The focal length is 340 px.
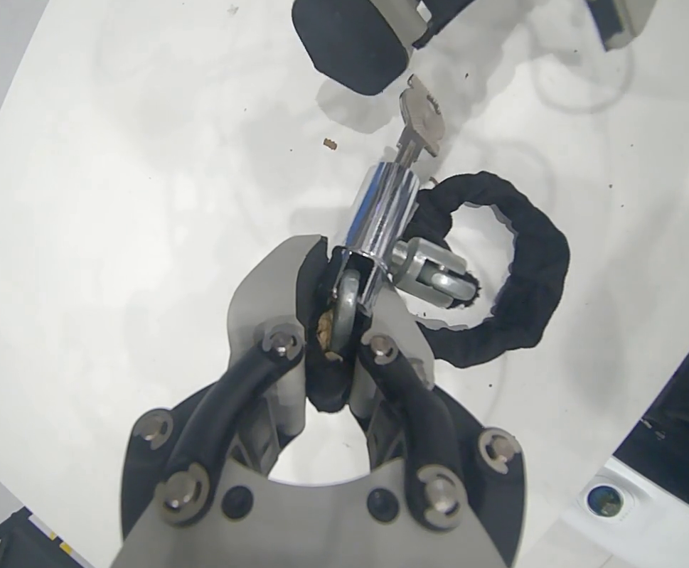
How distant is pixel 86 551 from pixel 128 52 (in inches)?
19.38

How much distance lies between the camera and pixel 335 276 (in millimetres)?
105

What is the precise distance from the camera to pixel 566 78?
9.05 inches

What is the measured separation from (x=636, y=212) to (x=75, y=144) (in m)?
0.452

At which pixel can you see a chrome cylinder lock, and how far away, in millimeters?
(380,215), 110 millimeters

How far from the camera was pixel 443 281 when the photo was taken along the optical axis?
0.108 metres

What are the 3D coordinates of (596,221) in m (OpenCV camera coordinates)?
(0.170, -0.042, 0.237)

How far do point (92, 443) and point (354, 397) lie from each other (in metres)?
0.345

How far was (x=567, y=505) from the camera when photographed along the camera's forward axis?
256mm

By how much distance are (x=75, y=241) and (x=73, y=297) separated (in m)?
0.053

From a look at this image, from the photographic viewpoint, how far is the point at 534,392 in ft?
0.828

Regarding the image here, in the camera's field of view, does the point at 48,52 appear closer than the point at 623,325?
No

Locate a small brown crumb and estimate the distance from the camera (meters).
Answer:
[332, 143], 0.251 meters

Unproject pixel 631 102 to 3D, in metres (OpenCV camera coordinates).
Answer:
(0.194, -0.122, 0.227)

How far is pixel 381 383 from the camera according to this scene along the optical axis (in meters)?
0.082

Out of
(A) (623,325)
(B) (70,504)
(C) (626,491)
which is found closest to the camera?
(A) (623,325)

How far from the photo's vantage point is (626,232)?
0.236 m

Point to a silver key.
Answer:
[418, 121]

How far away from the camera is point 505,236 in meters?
0.245

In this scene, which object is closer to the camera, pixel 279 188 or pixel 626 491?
pixel 279 188
